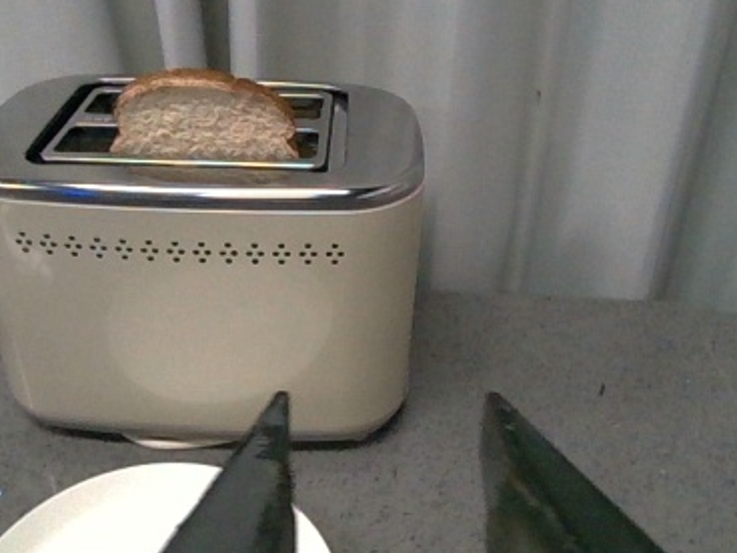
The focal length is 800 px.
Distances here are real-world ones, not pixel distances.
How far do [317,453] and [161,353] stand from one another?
119mm

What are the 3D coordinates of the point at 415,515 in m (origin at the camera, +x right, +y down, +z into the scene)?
(0.025, 0.133, 0.455)

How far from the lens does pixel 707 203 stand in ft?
2.11

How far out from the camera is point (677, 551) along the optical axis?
17.59 inches

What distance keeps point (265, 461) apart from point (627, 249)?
23.17 inches

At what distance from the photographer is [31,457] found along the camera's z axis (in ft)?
1.56

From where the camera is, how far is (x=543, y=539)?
8.0 cm

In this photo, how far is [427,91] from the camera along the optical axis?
22.83 inches

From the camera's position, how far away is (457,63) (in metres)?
0.56

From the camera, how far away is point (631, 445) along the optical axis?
512 millimetres

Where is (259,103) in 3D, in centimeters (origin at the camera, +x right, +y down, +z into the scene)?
(-5.4, -8.6, 38.9)

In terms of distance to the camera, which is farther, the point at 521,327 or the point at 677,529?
the point at 521,327

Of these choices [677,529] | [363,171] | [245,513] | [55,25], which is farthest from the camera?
[55,25]

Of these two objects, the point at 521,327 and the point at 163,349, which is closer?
the point at 163,349

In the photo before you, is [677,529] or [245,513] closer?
[245,513]

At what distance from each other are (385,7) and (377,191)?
228 millimetres

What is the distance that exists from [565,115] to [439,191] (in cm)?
11.0

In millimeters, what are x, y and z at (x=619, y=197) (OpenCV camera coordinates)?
(187, -60, 611)

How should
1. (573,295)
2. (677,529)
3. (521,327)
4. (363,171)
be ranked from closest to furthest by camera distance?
(363,171) → (677,529) → (521,327) → (573,295)

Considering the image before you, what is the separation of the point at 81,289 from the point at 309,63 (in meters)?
0.26

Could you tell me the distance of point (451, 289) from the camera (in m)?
0.68

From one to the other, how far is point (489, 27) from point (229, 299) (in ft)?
0.92

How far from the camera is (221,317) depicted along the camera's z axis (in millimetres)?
422
